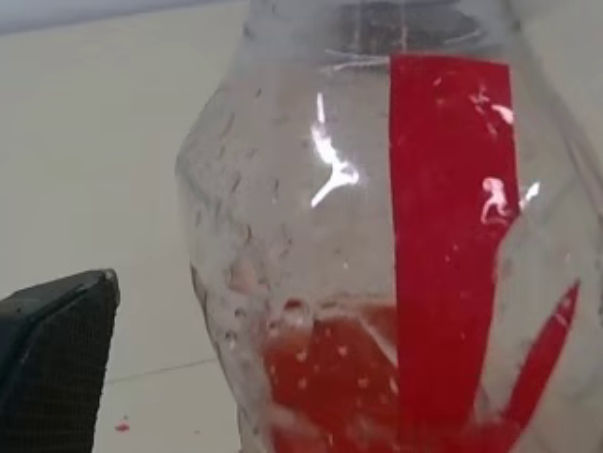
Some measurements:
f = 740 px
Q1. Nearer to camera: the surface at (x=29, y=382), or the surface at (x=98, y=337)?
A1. the surface at (x=29, y=382)

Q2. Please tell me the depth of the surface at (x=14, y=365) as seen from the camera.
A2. approximately 7.0 cm

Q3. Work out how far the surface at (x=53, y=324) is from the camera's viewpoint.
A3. approximately 7.9 cm

